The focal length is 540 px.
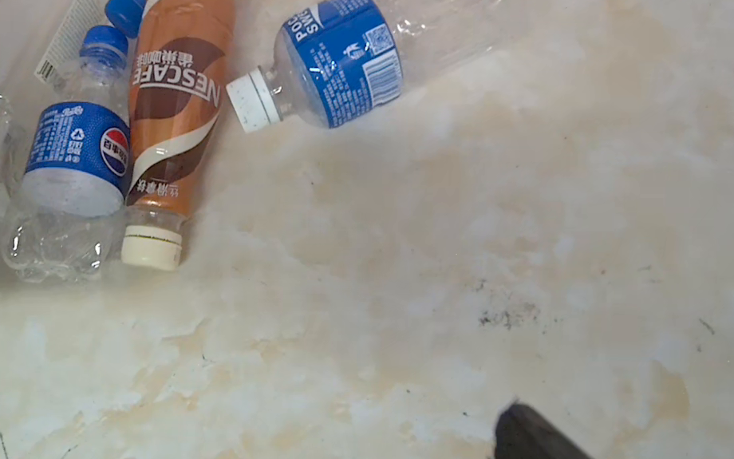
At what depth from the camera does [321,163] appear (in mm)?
314

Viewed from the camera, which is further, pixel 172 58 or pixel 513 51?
pixel 513 51

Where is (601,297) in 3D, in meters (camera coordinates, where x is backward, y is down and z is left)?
(-0.289, 0.025, -0.101)

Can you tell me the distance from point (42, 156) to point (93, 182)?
0.102 feet

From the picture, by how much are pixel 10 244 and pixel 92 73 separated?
0.355 ft

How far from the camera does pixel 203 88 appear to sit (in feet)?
0.921

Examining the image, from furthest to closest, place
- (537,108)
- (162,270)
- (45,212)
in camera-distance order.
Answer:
(537,108) → (162,270) → (45,212)

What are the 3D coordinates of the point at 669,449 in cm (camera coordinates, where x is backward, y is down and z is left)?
(-27.0, 7.8, -11.4)

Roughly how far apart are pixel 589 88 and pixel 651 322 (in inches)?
4.54

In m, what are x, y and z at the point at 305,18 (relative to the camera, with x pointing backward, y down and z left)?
(-0.272, -0.104, 0.033)

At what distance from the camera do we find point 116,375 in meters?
0.280

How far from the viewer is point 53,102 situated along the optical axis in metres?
0.293

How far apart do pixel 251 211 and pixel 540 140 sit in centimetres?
16.0

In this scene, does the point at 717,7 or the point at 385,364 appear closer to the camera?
the point at 385,364

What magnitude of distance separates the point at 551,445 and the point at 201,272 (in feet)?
0.765

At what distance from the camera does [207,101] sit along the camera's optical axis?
11.13 inches

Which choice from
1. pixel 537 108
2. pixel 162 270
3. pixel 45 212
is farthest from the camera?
pixel 537 108

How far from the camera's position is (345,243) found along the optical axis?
0.299 m

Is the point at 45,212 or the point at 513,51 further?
the point at 513,51

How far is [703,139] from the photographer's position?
312mm

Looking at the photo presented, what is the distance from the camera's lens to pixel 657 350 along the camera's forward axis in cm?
28.2

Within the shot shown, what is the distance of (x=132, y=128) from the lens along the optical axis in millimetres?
277

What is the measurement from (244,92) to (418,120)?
103 millimetres
